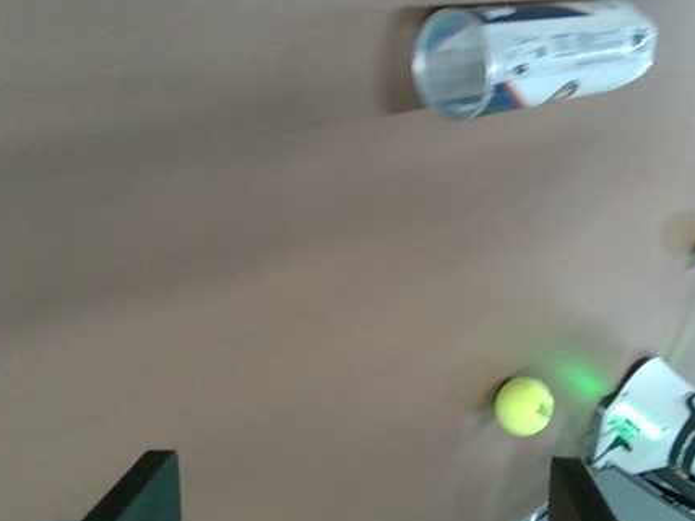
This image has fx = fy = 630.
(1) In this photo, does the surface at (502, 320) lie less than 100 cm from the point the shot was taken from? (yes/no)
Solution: yes
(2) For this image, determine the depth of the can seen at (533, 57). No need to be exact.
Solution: Close to 41 cm.
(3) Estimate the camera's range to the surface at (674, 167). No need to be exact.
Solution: The camera is 76 cm from the surface at (674, 167).
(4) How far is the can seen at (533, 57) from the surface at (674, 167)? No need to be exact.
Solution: Somewhere around 46 cm.
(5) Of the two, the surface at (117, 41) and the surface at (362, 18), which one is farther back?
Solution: The surface at (362, 18) is more distant.
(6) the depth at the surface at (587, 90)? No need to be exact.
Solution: 47 cm from the camera.
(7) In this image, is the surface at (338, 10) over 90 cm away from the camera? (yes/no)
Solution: no
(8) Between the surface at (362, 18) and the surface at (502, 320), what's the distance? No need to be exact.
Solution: Estimated: 38 cm.
